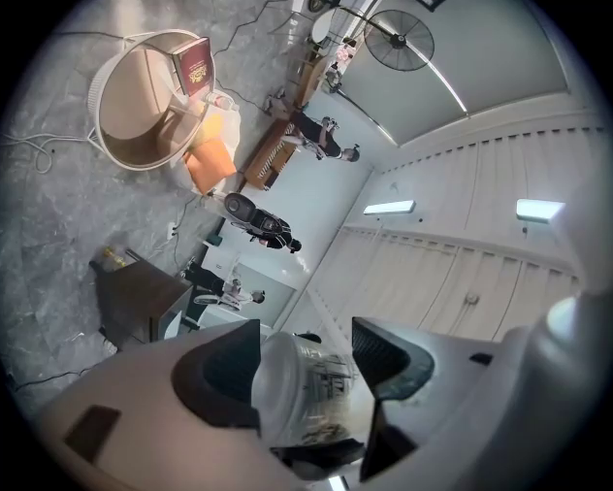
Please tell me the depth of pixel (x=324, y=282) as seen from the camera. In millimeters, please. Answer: Maybe 3443 millimeters.
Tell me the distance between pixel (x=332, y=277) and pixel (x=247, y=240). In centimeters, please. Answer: Approximately 217.8 centimeters.
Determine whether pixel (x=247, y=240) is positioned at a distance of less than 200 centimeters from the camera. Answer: no
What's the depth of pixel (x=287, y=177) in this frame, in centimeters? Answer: That's 332.5 centimeters.
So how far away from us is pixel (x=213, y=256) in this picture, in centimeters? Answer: The depth is 280.4 centimeters.
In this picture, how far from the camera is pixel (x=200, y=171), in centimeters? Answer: It's 96.7 centimeters away.
